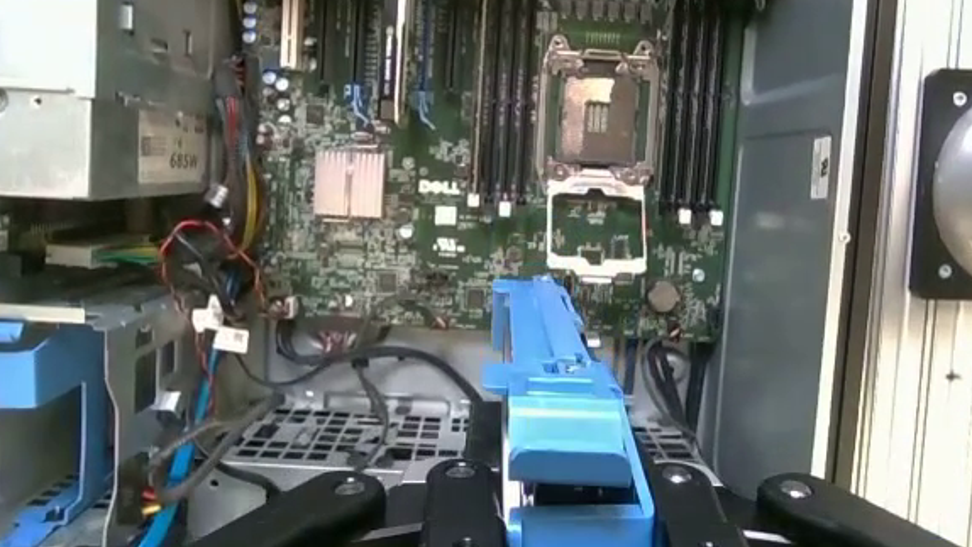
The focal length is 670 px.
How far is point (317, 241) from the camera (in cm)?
44.5
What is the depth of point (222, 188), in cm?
43.6
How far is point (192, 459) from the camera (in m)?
0.36
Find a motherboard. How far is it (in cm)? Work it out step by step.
Location: (495, 66)
Opposite edges: (260, 86), (731, 110)
Span in pixels = √((731 − 260)² + (110 − 86)²) = 472 px
Physical span ≈ 30.8 cm
Distance = focal length × physical span ÷ span in pixels = 670 × 30.8 ÷ 472 = 43.7 cm
